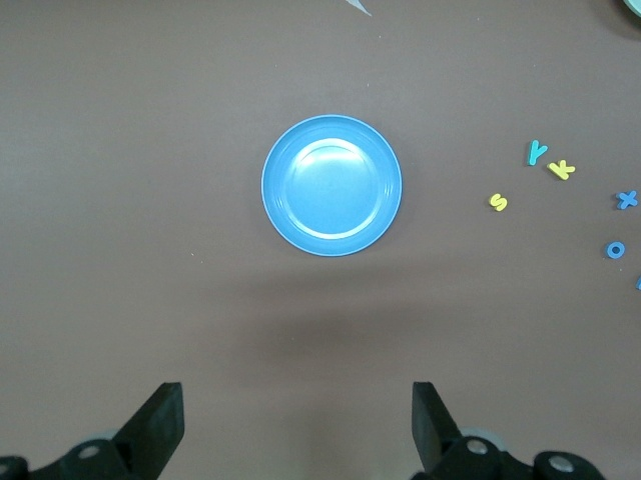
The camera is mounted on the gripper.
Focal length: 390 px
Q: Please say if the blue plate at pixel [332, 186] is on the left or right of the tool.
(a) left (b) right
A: (b)
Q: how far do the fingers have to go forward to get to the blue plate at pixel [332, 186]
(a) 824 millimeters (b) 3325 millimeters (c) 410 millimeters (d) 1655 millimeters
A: (c)
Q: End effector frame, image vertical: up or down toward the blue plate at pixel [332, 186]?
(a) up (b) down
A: (a)
